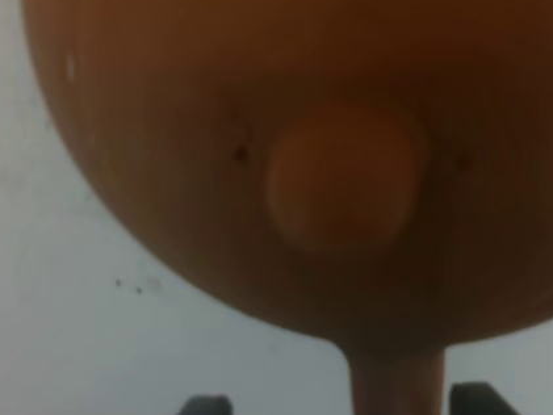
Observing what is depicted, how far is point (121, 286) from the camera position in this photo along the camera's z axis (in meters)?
0.197

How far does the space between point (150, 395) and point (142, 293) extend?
0.122 ft

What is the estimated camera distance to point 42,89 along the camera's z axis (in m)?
0.166

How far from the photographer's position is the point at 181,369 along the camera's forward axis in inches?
8.20

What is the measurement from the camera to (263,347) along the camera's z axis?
7.69 inches

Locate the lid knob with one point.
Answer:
[346,179]

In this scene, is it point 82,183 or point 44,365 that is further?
point 44,365

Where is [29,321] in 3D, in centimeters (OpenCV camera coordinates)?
(-6.5, 3.0, 21.4)

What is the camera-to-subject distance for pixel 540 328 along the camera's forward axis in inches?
6.64

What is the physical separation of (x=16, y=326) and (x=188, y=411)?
4.74 inches

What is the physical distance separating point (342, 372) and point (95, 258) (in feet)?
0.215

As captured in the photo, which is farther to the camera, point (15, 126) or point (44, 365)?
point (44, 365)

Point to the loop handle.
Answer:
(397, 413)

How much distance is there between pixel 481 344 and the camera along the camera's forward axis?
176 millimetres

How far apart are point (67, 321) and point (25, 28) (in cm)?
8.1

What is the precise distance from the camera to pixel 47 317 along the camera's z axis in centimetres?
21.0

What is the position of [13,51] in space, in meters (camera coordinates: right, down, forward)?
(-0.053, -0.031, 0.166)

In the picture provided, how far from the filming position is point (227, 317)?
0.632 ft
